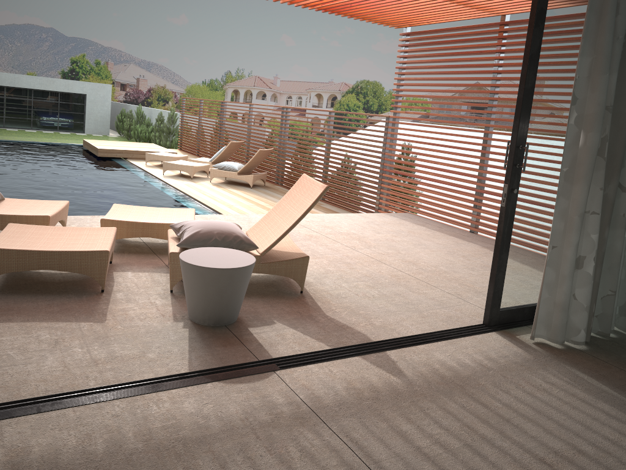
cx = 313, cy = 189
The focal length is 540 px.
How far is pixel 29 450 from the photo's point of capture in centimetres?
198

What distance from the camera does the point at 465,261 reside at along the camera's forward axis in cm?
560

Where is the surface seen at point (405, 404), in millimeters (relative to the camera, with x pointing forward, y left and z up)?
(2574, -441, -1024)

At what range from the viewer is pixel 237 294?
10.8 feet

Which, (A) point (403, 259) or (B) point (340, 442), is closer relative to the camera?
(B) point (340, 442)

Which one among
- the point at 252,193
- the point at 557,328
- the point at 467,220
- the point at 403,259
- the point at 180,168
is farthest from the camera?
the point at 180,168

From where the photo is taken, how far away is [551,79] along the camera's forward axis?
3.64 meters

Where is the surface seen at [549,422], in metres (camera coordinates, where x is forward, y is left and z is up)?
(2.55, -1.11, -1.10)

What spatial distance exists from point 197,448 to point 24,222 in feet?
10.1

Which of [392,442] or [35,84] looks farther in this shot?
[35,84]

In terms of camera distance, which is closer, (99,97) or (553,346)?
(553,346)

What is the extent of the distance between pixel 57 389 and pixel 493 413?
2021mm

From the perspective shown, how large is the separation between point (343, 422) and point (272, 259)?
1.79 meters

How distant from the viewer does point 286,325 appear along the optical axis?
342 centimetres

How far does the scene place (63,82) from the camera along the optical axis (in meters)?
28.4

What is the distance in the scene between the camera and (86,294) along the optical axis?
3609mm

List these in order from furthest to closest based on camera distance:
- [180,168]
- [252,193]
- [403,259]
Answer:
1. [180,168]
2. [252,193]
3. [403,259]

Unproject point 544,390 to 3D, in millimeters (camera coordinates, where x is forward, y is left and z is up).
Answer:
(2865, -1230, -1066)

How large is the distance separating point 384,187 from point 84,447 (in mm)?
7134

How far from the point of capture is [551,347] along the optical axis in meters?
3.46

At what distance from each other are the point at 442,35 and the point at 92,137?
77.7ft

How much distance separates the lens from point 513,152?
355cm

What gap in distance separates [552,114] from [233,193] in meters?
7.26
